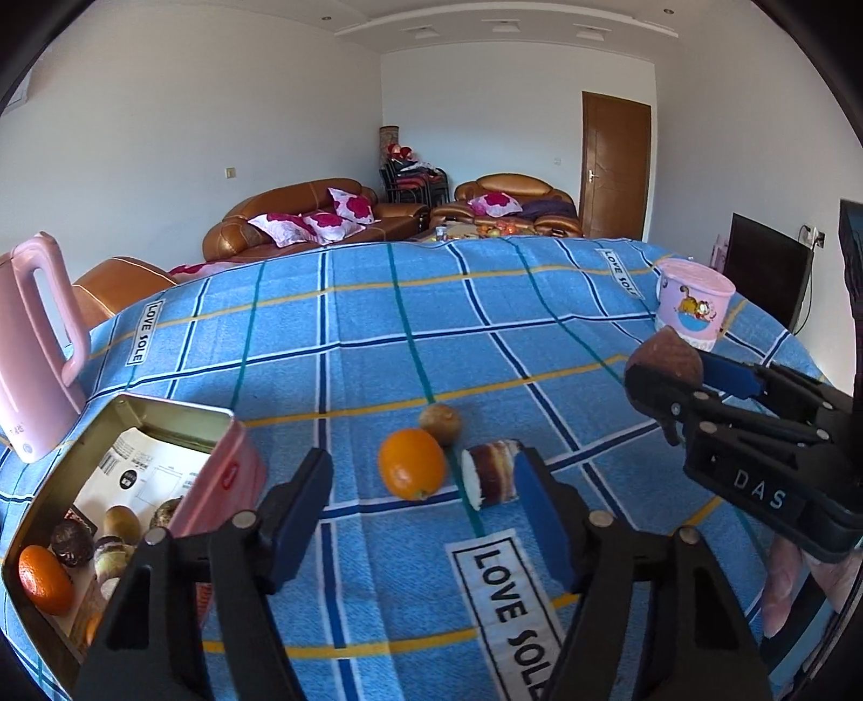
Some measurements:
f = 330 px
Would the orange at x=411, y=463 go between two walls 2.2 centimetres apart? Yes or no?
no
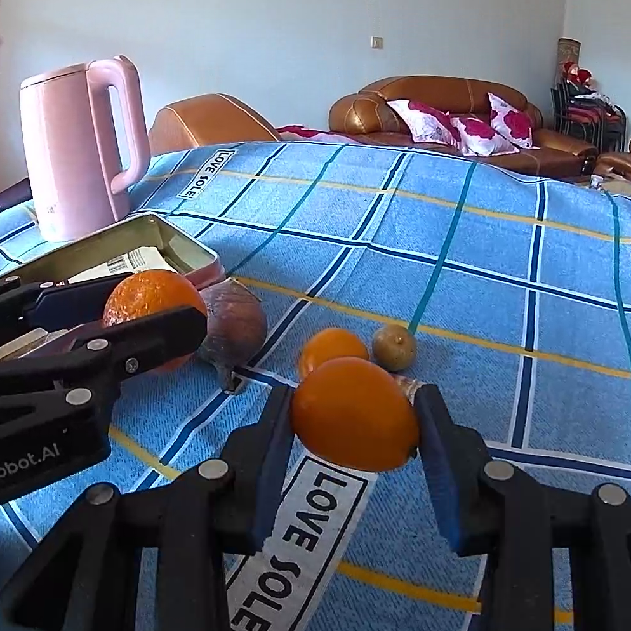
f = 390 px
Would the smoother orange at x=352, y=413 go between two walls 2 centimetres apart? Yes or no?
no
